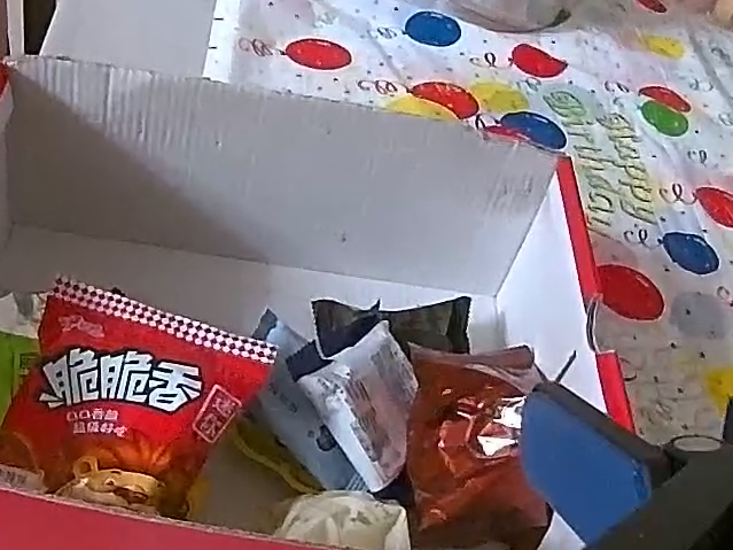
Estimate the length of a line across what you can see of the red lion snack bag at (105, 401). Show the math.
Physical size: about 7.5 cm
Edge pixels: (28, 376), (217, 439)
Size in the image = sqrt((217 - 28)^2 + (439 - 376)^2) = 199 px
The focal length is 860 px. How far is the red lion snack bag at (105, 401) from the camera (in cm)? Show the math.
Distance = focal length * physical size / size in the image = 860 * 7.5 / 199 = 32.4 cm
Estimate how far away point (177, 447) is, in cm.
29.6
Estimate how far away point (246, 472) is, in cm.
35.4
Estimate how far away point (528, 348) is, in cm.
37.6
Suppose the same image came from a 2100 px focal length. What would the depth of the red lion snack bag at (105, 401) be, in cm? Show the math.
Distance = focal length * physical size / size in the image = 2100 * 7.5 / 199 = 79.1 cm
